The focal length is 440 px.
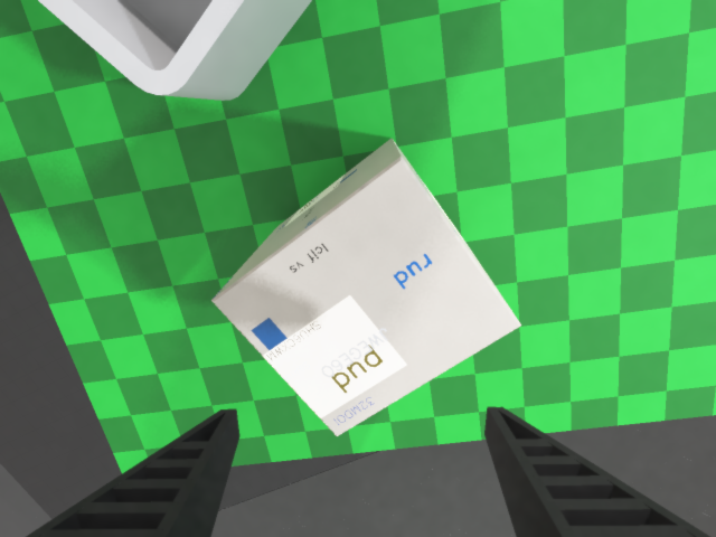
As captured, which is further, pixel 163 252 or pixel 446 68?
pixel 163 252

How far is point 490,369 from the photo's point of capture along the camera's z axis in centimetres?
25.0

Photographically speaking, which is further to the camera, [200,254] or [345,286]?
[200,254]

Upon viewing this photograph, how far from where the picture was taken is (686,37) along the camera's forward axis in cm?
19.2

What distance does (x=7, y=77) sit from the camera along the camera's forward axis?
21.0cm

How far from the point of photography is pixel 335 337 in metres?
0.139

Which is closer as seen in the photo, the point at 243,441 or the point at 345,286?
the point at 345,286

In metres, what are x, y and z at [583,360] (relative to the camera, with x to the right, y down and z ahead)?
(0.125, 0.051, 0.246)

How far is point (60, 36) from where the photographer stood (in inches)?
7.98

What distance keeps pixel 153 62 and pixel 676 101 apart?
0.220 meters

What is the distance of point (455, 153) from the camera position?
0.695 feet

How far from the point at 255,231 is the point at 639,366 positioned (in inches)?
8.75

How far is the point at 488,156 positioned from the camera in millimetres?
212

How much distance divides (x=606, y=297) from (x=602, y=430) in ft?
3.185

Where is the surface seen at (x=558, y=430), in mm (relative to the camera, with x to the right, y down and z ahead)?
(119, 96, 261)

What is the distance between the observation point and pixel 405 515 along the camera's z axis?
1135 millimetres

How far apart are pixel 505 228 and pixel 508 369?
0.082 meters

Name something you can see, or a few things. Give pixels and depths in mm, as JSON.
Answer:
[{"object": "box", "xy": [365, 293], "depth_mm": 133}]
